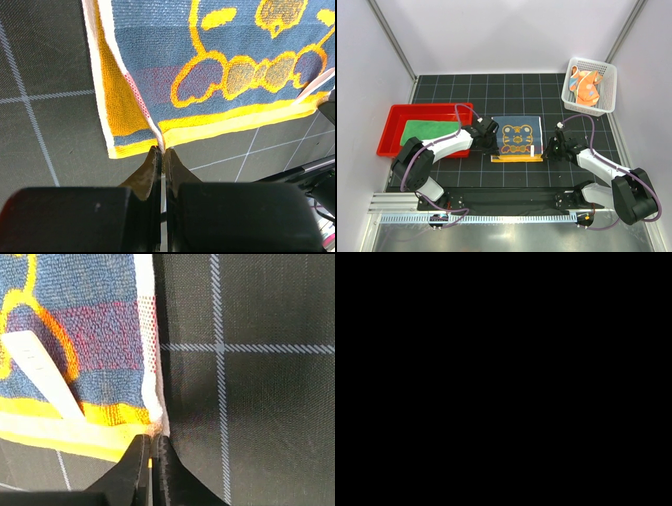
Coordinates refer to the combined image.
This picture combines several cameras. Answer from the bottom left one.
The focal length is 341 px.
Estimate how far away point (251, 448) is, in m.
0.139
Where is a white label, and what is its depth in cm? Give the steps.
Position in the image: (47, 377)
Edges: (14, 331), (71, 419)
Size in the image = sqrt((71 - 14)^2 + (419 - 331)^2) = 105 px
Physical size: about 4.9 cm
Depth = focal length * physical size / size in the image = 341 * 4.9 / 105 = 15.9 cm
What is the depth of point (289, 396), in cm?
12.2
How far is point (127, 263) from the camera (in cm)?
12.0
